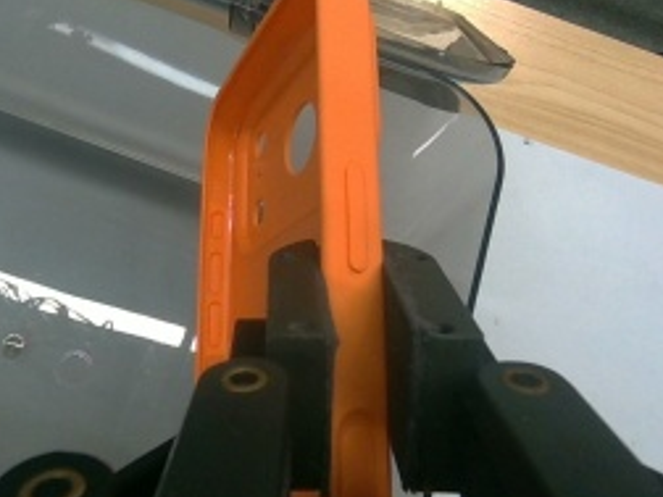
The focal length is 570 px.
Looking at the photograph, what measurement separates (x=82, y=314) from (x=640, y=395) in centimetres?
21.2

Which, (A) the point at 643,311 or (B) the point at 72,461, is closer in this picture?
(B) the point at 72,461

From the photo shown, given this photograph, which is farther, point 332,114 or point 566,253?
point 566,253

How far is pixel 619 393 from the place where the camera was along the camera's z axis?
227mm

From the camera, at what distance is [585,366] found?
0.747ft

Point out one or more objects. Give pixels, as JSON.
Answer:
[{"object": "case", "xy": [298, 198]}]

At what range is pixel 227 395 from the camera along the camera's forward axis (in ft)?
0.221

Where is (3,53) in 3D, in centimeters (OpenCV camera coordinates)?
(-13.2, -7.8, 22.2)

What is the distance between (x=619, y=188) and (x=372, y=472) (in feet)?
0.727

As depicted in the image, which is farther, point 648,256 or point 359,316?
point 648,256

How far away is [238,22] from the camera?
5.57 inches

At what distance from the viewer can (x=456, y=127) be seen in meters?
0.256

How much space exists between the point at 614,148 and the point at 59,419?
279mm

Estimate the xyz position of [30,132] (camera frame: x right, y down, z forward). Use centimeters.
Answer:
(-11.6, -4.5, 21.3)

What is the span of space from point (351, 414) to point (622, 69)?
30.2 cm

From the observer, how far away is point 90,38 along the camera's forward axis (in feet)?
0.763

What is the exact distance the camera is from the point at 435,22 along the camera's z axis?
0.881 feet

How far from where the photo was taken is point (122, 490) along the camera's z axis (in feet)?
0.199
